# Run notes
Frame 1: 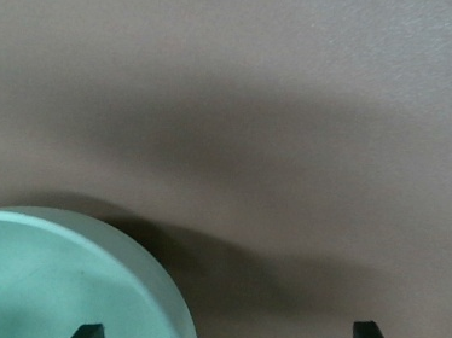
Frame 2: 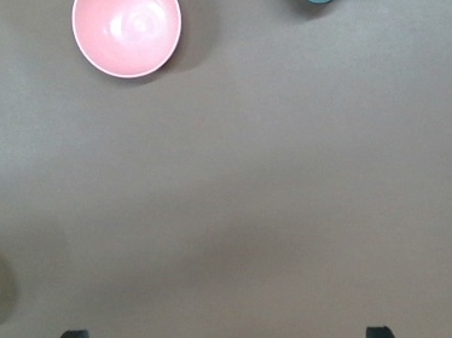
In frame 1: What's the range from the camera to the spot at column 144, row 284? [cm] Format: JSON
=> {"answer_cm": 15.2}
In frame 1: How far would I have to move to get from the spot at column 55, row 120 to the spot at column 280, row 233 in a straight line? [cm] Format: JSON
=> {"answer_cm": 11.1}
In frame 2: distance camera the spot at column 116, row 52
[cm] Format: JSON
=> {"answer_cm": 61.6}
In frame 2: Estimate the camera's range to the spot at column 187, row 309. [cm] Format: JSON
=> {"answer_cm": 67.9}
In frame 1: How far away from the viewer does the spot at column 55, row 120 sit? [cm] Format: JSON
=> {"answer_cm": 21.1}
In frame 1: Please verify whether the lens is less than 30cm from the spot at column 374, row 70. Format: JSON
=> {"answer": true}
